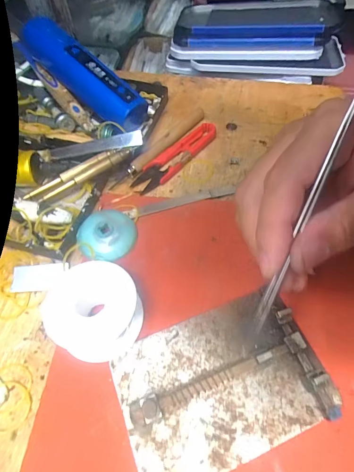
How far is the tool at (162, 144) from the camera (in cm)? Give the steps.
Opposite edges: (108, 189), (203, 111)
Actual size across the line of sight ≈ 11.5 cm
Apparent size = √((203 − 108)² + (189 − 111)²) = 123 px
Focal length ≈ 310 px
Depth = focal length × actual size / apparent size = 310 × 11.5 / 123 = 29.0 cm
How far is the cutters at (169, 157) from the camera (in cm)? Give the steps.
Opposite edges: (133, 187), (214, 124)
Actual size across the line of sight ≈ 9.4 cm
Apparent size = √((214 − 133)² + (187 − 124)²) = 103 px
Depth = focal length × actual size / apparent size = 310 × 9.4 / 103 = 28.3 cm
